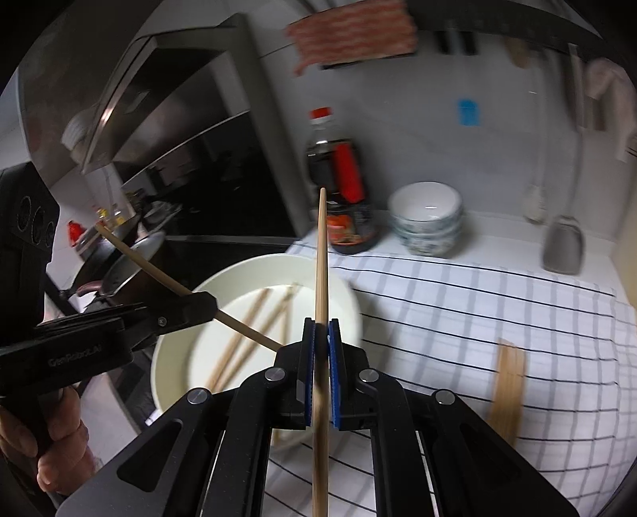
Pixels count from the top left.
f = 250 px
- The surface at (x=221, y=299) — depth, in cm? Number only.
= 39.0
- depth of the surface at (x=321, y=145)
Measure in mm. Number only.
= 343
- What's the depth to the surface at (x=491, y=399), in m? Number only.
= 0.197
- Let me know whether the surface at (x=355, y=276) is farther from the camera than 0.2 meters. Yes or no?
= yes
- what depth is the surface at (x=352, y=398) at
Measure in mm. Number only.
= 72
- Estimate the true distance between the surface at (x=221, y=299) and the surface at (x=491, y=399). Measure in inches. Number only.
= 16.5
